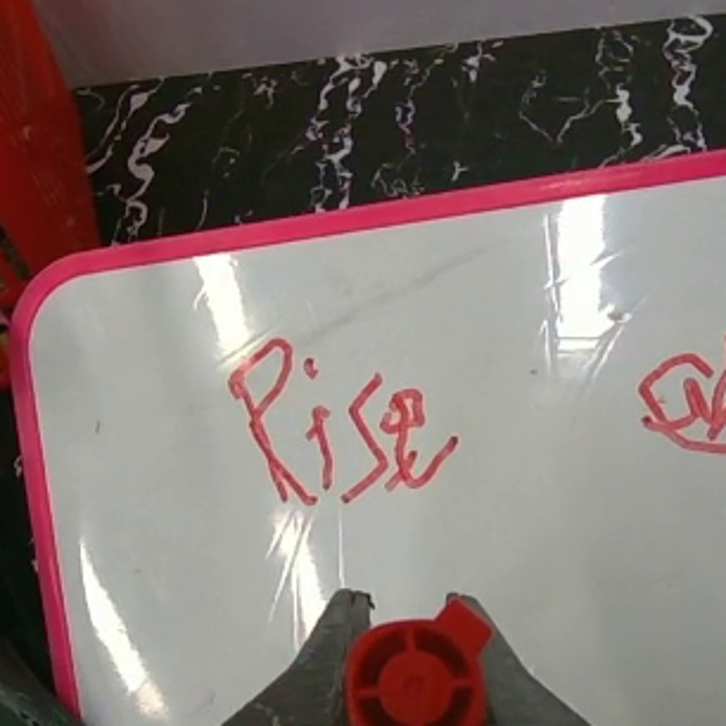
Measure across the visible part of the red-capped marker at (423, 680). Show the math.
True size ≈ 1.4 cm
Edge pixels: (347, 680), (480, 680)
Apparent size = 480 − 347 = 133 px
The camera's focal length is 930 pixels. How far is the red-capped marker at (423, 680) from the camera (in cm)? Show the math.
Depth = focal length × true size ÷ apparent size = 930 × 1.4 ÷ 133 = 9.8 cm
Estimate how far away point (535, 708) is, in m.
0.096
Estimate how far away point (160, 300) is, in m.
0.245
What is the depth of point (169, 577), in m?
0.253
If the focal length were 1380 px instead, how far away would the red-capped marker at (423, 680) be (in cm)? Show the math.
Depth = focal length × true size ÷ apparent size = 1380 × 1.4 ÷ 133 = 14.5 cm
